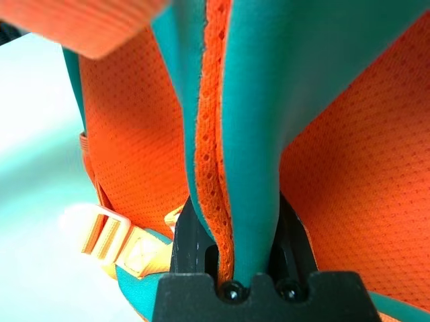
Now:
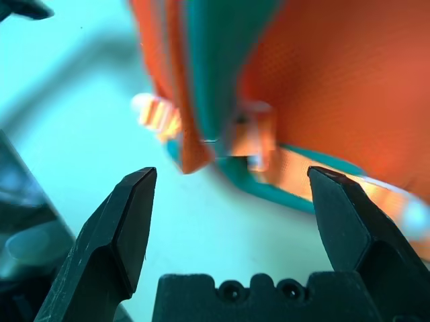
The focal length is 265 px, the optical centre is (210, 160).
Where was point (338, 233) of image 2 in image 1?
on the gripper
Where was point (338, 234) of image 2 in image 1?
on the gripper
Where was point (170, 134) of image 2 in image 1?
[124, 258]
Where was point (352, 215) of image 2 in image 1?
on the gripper
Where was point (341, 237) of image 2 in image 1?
on the gripper
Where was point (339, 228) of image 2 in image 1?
on the gripper
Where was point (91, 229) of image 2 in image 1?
on the gripper
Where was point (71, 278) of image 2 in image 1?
on the gripper
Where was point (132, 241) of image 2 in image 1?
on the gripper
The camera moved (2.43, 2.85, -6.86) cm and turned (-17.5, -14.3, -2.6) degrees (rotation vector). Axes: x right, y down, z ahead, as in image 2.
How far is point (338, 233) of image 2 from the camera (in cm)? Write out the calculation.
Match in image 1: it moves with the camera, so can't triangulate
Depth by eye ≈ 9.5 cm
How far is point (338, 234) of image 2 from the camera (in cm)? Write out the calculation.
Match in image 1: it moves with the camera, so can't triangulate
Depth by eye ≈ 9.5 cm
